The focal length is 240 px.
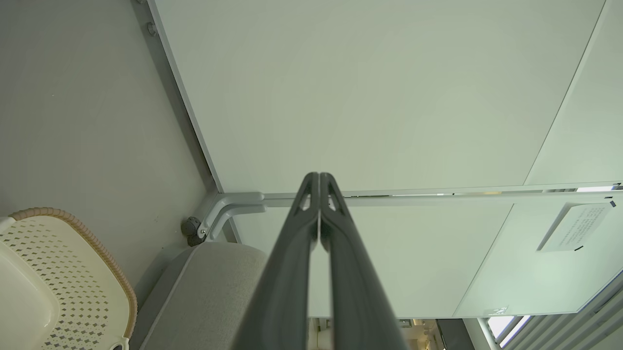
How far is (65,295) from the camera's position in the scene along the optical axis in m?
0.409

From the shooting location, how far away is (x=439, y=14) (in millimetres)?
573

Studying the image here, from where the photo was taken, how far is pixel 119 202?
57.1cm

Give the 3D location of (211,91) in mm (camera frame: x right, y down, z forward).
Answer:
(-304, -234, 722)

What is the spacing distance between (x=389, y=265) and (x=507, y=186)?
0.614 m

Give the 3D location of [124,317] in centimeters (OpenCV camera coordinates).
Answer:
(-34.0, 27.2, 41.5)

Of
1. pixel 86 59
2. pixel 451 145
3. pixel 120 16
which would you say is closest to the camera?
pixel 86 59

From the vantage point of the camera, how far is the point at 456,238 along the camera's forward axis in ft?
3.404

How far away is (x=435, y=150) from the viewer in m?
0.799

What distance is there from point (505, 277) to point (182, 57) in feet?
5.654

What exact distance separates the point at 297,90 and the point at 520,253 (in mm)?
1260

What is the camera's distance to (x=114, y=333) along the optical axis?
0.400 metres

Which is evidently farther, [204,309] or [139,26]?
[139,26]

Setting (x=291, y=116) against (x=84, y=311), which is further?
(x=291, y=116)

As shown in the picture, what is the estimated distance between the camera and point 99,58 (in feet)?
1.734

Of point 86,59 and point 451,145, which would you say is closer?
point 86,59

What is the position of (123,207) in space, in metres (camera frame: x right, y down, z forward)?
(-0.470, 0.100, 0.584)

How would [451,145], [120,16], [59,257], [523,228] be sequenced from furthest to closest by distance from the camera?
[523,228] > [451,145] > [120,16] > [59,257]

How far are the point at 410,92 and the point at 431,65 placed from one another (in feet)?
0.285

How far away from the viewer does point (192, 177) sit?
2.868ft

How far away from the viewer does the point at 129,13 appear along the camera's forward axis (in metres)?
0.610

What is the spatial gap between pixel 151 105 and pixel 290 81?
0.415m

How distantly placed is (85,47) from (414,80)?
2.644 ft
